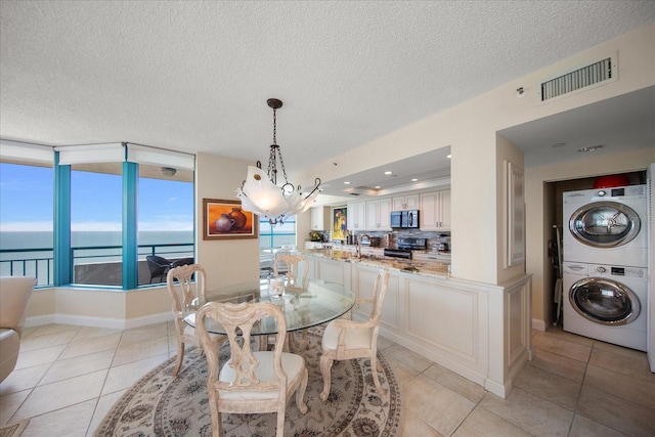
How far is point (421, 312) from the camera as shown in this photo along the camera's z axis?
8.22 feet

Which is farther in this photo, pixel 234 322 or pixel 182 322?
pixel 182 322

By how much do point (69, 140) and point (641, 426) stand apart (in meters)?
6.58

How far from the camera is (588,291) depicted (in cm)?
278

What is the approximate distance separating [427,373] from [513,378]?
735 mm

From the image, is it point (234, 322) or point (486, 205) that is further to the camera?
point (486, 205)

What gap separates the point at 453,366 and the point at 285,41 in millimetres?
3103

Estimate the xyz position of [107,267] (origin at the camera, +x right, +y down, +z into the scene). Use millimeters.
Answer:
(-5055, 1131, 5043)

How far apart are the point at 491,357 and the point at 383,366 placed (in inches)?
38.3

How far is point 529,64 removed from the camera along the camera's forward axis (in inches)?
62.5

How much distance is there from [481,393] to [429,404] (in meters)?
0.52

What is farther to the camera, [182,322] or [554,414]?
[182,322]

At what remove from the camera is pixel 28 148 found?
3172 millimetres

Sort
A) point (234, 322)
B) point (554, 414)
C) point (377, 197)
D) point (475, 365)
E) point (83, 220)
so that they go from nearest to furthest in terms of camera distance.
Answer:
point (234, 322) < point (554, 414) < point (475, 365) < point (83, 220) < point (377, 197)

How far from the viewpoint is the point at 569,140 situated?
2.12 metres

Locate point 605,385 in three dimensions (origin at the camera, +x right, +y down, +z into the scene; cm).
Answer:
(247, 148, 195)

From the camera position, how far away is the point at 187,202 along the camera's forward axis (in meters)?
4.05

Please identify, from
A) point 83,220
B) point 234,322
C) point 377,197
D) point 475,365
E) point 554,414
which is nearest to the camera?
point 234,322

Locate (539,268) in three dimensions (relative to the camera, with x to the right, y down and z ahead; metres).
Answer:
(3.04, 0.72, 3.13)

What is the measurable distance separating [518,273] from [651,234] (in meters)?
1.26

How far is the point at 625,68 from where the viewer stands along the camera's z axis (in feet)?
4.40

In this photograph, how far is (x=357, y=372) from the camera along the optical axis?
2.13 metres

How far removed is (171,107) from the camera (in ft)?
7.13
